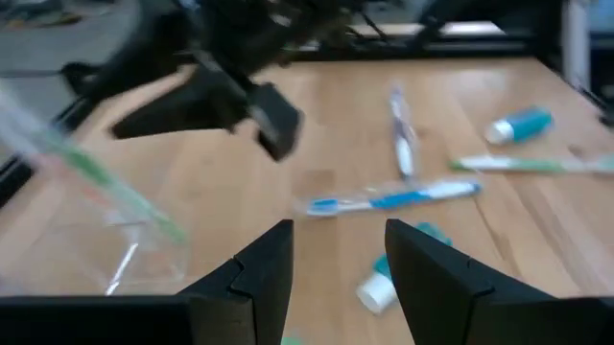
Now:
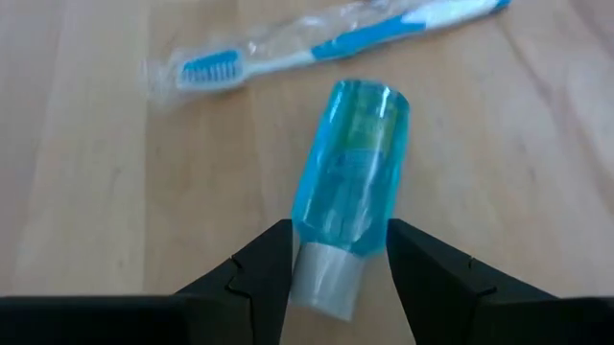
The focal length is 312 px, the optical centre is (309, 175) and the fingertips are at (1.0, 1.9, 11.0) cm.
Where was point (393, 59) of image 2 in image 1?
[415, 212]
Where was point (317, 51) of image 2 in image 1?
[373, 203]
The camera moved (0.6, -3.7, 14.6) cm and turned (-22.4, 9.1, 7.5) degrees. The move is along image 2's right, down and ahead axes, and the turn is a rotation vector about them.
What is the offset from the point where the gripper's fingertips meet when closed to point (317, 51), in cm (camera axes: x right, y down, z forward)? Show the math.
In image 1: (373, 203)
Lens distortion: small
Without the rotation = (373, 203) rotated by (22.4, -9.1, -7.5) degrees = (319, 73)
Parallax in y = 73 - 51 = 22 px
Pixels from centre = 73 - 175 = -102 px
Depth = (focal length * move down - pixels from centre * move ahead) / parallax = (312 * (-3.7) - (-102) * 14.6) / 22 = (-1154.4 - (-1489.2)) / 22 = 334.8 / 22 = 15.2 cm
Right of the camera = (x - centre x) * depth / focal length = (317 - 309) * 15.2 / 312 = 0.4 cm
Down from the camera = (y - centre y) * depth / focal length = (51 - 175) * 15.2 / 312 = -6.0 cm
From the fingertips = (right, down, depth) - fingertips = (0.4, -6.0, 15.2) - (1.0, 1.9, 11.0) = (-0.6, -7.9, 4.2) cm
Would closing now pinch that exact spot? no
